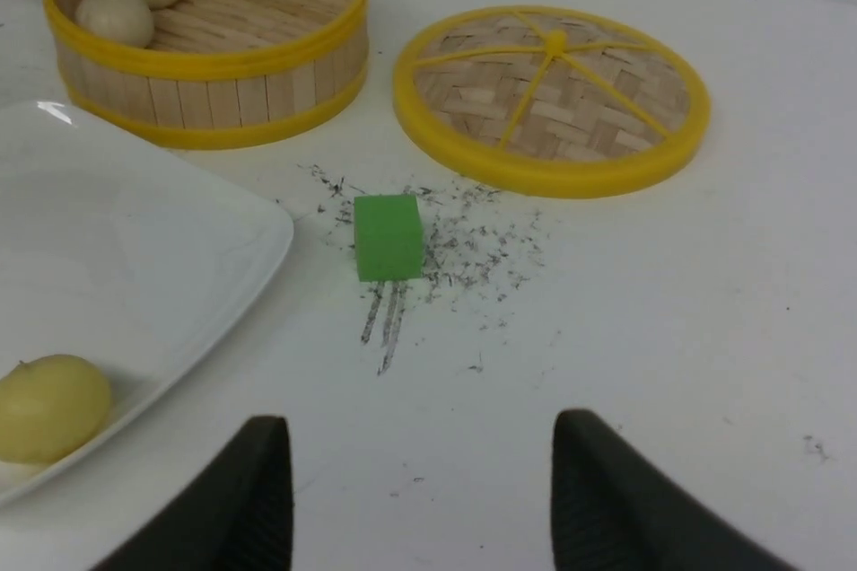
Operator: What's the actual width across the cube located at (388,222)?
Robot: That'd be about 3.6 centimeters.
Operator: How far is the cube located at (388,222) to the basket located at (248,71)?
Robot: Straight line: 14.4 centimeters.
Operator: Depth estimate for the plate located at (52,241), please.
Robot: Somewhere near 45.9 centimeters.
